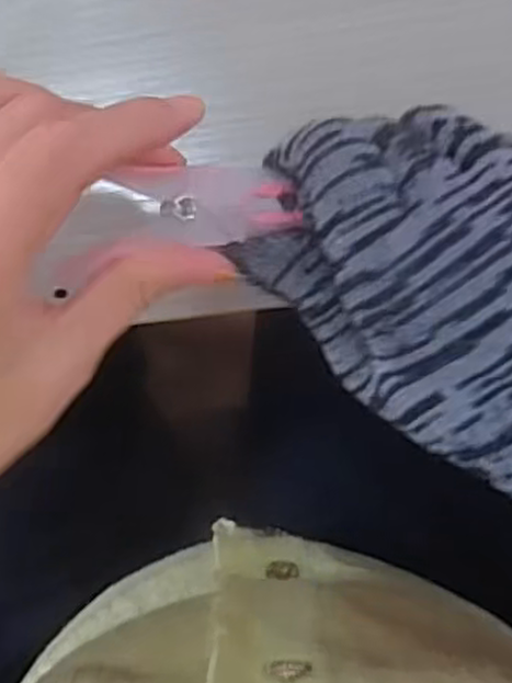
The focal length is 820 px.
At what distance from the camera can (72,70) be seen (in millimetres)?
288

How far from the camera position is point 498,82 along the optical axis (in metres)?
0.306

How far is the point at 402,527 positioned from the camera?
0.441 meters

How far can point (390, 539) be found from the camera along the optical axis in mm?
443

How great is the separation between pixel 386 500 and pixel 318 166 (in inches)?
10.33

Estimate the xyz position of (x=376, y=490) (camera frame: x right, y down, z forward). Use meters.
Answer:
(0.062, 0.080, 0.450)

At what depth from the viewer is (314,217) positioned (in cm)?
23.0

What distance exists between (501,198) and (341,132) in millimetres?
45

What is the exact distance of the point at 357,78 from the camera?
0.307m

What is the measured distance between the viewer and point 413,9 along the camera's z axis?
30.2cm

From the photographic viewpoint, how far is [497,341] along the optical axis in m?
0.226

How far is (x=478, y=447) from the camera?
9.62 inches

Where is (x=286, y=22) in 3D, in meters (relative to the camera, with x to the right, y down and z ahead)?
(0.010, -0.115, 0.300)

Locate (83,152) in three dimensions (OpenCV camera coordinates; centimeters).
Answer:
(-4.2, -4.5, 19.3)
